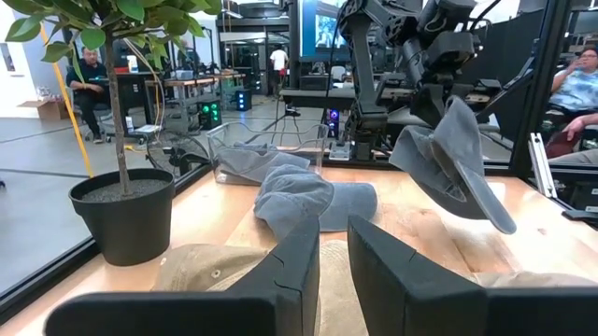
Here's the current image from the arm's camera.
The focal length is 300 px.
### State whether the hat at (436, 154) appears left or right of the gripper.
My answer: right.

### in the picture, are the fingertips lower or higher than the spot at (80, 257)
The fingertips are higher in the picture.

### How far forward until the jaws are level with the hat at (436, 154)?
270 millimetres ahead.

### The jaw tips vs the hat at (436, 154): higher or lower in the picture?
In the picture, the jaw tips appear lower than the hat at (436, 154).

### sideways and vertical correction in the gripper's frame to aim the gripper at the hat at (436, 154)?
Move the gripper 160 millimetres to the right and 55 millimetres down.

